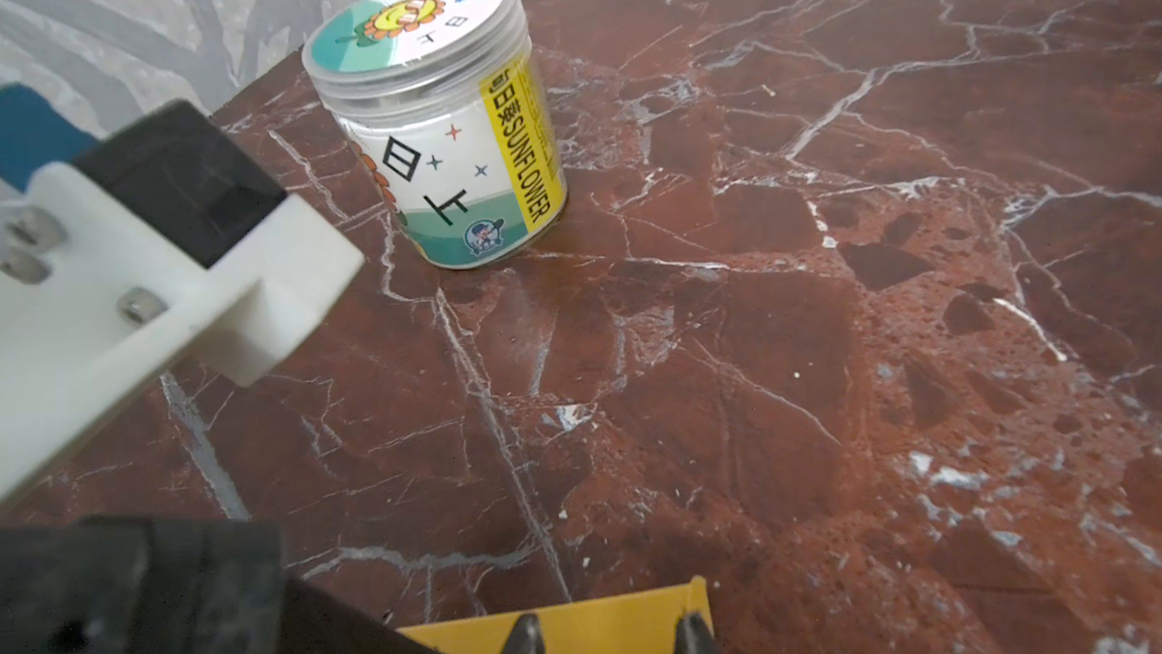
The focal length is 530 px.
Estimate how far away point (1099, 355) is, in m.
0.164
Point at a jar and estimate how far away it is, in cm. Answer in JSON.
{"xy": [419, 62], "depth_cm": 17.6}
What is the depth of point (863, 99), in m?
0.263
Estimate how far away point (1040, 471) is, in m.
0.147
